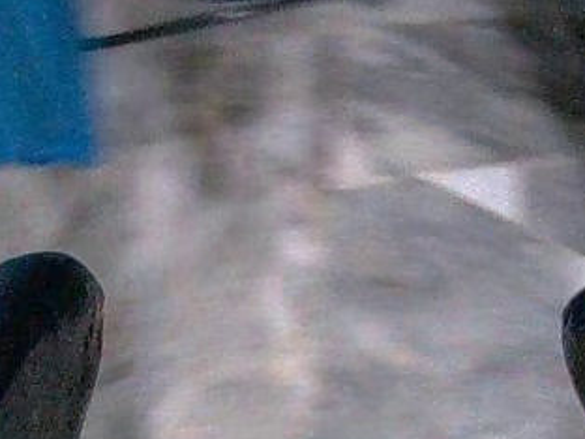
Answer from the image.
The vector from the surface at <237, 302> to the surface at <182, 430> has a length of 7 inches.
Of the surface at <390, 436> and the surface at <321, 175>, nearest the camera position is the surface at <390, 436>.
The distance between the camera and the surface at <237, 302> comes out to 36 inches.
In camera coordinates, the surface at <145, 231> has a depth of 38 inches.
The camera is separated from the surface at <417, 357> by 34 inches.
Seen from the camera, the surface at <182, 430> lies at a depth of 33 inches.
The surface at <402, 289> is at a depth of 36 inches.
